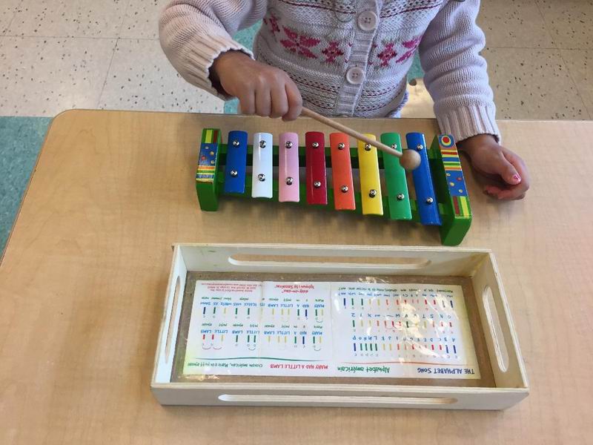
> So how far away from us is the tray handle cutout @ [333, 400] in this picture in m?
roughly 0.565m
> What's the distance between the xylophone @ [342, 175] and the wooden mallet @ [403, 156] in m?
roughly 0.072m
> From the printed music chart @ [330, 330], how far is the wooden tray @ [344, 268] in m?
roughly 0.071m
